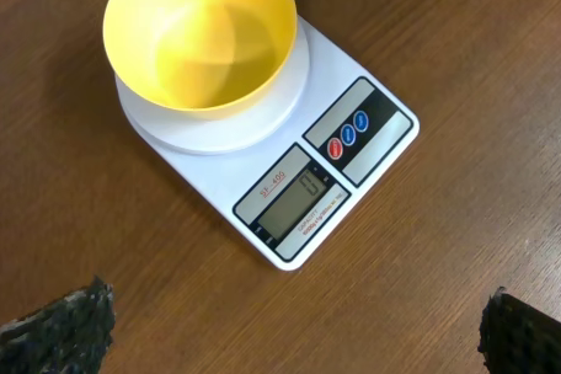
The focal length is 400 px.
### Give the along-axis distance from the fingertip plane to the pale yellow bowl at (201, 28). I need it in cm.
23.8 centimetres

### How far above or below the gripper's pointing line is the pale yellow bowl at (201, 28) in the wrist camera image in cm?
Up by 3.7 centimetres

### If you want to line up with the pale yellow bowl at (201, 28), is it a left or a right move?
Left

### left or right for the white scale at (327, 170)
Right

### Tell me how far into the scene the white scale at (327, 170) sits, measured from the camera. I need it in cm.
29.2 centimetres

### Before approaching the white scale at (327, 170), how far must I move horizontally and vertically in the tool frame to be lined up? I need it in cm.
Right by 1.8 centimetres / down by 5.6 centimetres

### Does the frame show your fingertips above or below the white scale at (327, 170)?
Below

